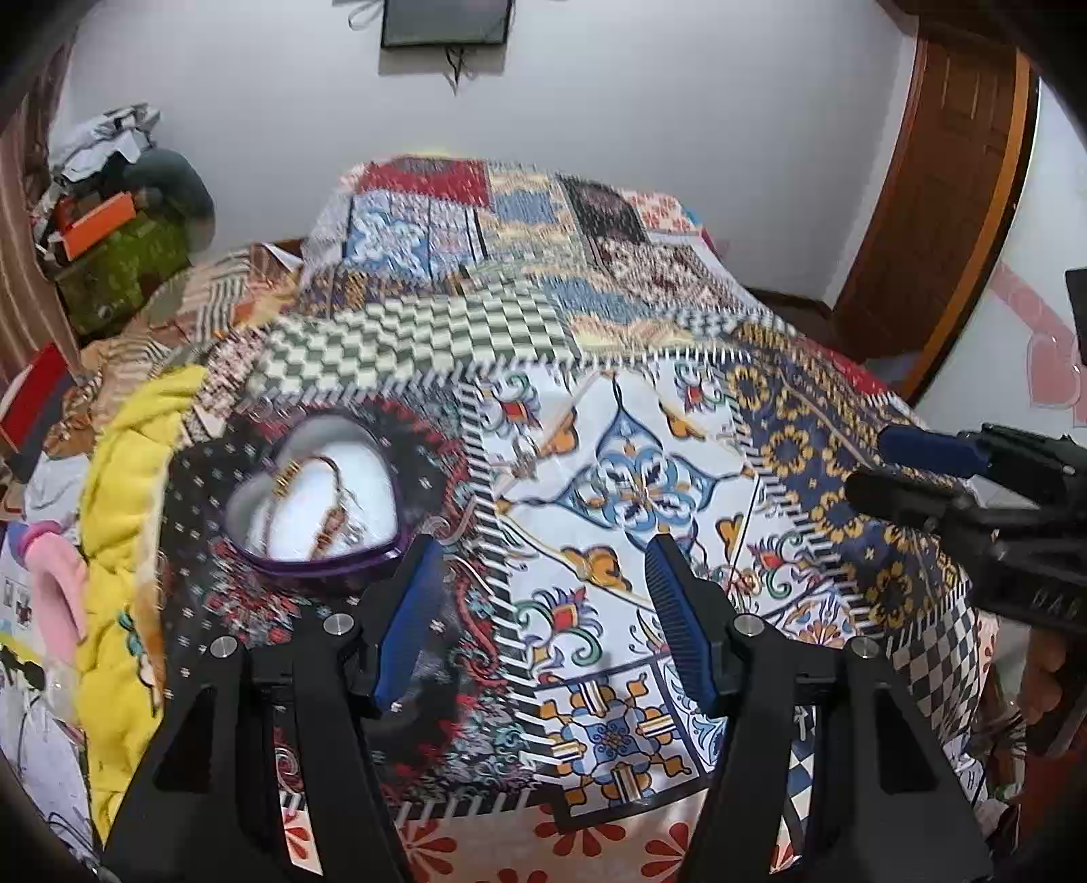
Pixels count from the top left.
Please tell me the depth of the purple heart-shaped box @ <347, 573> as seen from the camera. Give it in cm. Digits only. 17.1
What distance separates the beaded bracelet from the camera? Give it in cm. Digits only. 18.9
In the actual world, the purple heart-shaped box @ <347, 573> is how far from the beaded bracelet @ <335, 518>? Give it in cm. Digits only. 3.2
